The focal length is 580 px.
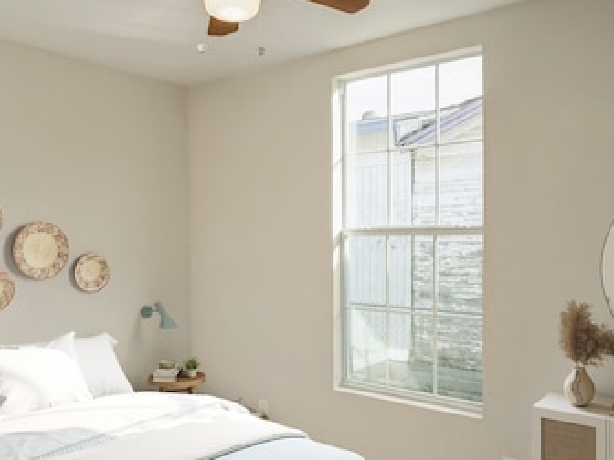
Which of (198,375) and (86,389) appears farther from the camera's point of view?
(198,375)

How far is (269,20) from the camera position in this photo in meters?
3.01

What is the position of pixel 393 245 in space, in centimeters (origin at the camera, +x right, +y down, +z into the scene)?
(51, 10, 343)

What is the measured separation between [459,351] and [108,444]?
1.87 m

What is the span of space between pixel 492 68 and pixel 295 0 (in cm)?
105

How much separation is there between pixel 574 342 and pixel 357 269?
139cm

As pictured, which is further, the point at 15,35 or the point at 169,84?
the point at 169,84

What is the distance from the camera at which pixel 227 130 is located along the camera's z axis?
4.06m

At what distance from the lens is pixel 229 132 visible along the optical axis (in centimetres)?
405

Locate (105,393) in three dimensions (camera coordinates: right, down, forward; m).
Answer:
(-1.13, 0.91, 3.16)

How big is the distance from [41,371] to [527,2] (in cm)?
299

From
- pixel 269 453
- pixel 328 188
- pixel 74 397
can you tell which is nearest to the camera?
pixel 269 453

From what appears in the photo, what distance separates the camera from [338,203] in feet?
11.8

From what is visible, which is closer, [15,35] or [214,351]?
[15,35]

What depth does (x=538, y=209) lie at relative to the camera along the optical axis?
9.27 feet

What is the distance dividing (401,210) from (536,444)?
146 centimetres

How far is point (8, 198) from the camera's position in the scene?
10.8 feet

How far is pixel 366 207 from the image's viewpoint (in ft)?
11.7

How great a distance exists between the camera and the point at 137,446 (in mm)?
2238

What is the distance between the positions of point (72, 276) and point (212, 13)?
231 cm

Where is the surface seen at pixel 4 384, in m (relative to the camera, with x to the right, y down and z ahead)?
(-1.43, 0.73, 2.66)

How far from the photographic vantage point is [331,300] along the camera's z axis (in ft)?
11.6

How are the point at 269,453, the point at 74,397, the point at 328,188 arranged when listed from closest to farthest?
the point at 269,453 < the point at 74,397 < the point at 328,188
